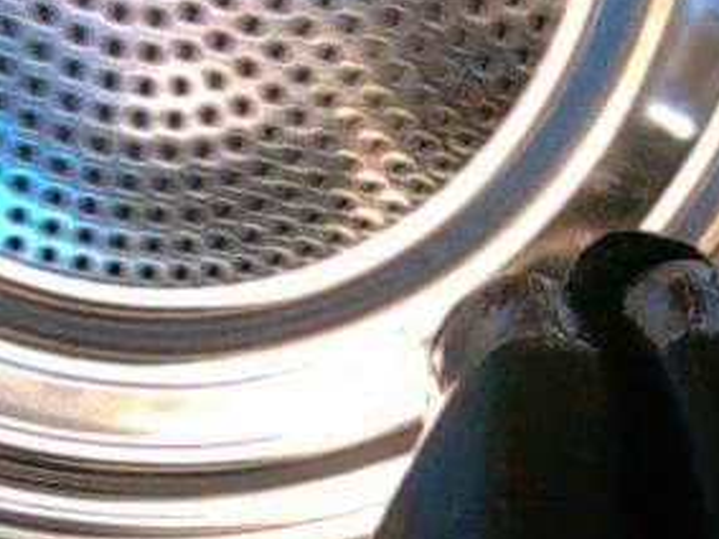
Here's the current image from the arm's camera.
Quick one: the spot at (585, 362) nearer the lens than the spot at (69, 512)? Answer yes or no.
Yes
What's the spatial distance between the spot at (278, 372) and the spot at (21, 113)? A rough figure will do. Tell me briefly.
About 135 mm apart.
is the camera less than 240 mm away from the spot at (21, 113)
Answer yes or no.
No
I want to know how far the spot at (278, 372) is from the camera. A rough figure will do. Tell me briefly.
Approximately 397 mm.
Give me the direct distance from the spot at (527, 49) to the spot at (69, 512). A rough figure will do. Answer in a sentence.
They're about 238 mm apart.
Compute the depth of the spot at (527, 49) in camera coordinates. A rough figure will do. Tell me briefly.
Maybe 378 mm.
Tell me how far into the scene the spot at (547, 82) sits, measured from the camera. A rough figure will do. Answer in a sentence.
That's 379 mm.
